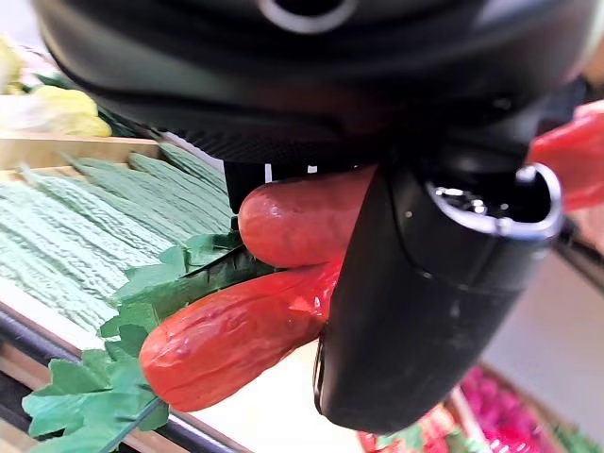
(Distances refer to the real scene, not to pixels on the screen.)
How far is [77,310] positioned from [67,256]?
59 millimetres

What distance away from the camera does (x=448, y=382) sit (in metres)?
0.070

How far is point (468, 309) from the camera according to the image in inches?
2.21

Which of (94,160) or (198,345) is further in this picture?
(94,160)

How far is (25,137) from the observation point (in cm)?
34.3

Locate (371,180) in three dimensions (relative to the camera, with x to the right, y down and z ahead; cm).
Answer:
(1.3, -1.3, 6.4)

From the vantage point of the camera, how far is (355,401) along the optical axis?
0.259ft

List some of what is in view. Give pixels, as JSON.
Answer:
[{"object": "bitter gourds", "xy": [85, 236]}]

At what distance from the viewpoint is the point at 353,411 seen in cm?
8.2

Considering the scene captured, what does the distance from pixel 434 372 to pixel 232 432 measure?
0.196 meters

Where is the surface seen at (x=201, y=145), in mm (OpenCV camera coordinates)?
(-28, -22, 71)

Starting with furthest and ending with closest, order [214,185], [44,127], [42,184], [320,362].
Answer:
[214,185]
[44,127]
[42,184]
[320,362]

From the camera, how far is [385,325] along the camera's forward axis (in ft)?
0.204

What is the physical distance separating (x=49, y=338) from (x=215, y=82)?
22.8 centimetres

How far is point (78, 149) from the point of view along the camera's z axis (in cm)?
41.9

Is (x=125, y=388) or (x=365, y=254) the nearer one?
(x=365, y=254)

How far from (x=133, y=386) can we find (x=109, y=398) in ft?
0.036

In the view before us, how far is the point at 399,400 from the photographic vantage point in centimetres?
7.4
